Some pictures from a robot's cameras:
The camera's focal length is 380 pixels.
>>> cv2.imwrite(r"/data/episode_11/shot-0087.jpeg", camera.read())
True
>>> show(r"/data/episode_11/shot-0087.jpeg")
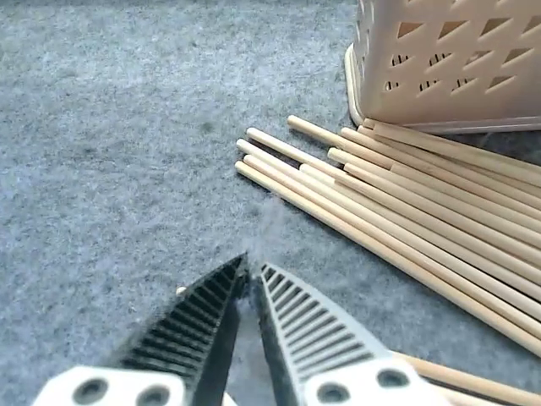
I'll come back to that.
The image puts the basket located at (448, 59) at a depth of 15.9 cm.
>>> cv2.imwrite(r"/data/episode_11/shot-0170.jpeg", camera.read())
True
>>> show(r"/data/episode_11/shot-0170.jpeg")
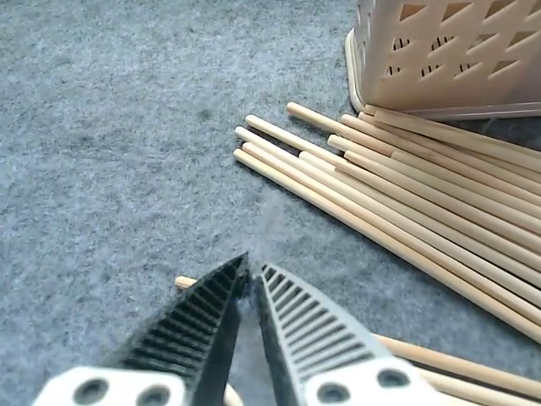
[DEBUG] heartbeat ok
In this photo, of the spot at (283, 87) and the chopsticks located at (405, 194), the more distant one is the spot at (283, 87).
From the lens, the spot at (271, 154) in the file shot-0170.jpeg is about 19.4 cm away.
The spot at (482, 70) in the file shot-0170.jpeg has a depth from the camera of 16.9 cm.
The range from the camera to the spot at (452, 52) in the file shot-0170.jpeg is 16.1 cm.
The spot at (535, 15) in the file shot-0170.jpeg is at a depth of 14.2 cm.
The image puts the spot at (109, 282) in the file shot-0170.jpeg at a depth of 17.8 cm.
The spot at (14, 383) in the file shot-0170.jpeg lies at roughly 16.3 cm from the camera.
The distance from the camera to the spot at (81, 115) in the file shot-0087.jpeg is 23.0 cm.
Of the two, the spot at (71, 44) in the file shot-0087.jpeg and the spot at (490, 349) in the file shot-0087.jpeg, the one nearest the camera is the spot at (490, 349) in the file shot-0087.jpeg.
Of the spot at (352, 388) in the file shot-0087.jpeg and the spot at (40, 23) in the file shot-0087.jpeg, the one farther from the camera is the spot at (40, 23) in the file shot-0087.jpeg.
